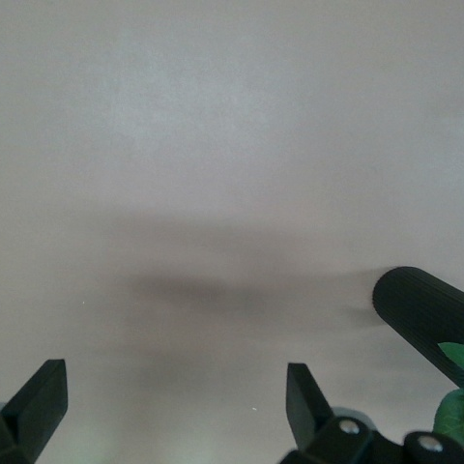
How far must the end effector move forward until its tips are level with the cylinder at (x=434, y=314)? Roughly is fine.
266 millimetres
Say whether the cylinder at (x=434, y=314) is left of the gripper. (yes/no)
no
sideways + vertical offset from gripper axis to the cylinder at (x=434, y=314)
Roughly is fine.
285 millimetres right, 68 millimetres down
